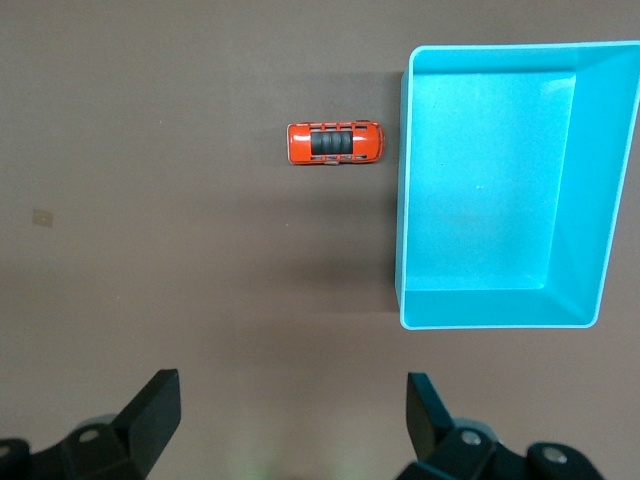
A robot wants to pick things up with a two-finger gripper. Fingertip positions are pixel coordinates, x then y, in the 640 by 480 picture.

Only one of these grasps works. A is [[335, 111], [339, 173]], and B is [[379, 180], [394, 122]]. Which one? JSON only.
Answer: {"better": "A", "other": "slips"}

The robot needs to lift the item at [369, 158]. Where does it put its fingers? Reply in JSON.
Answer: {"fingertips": [[334, 114], [336, 170]]}

